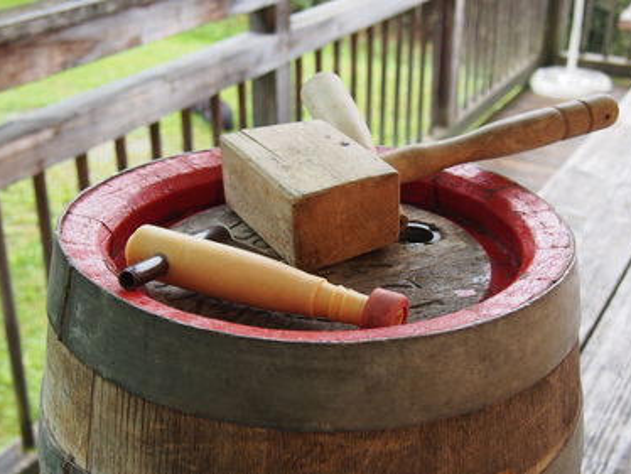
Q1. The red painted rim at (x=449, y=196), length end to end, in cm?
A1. 38.6 centimeters end to end.

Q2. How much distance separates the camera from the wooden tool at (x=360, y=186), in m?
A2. 0.964 meters, roughly.

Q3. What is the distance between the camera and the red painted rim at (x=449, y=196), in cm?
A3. It's 110.3 centimeters away.

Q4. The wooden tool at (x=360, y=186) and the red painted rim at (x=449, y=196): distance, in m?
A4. Approximately 0.158 meters.

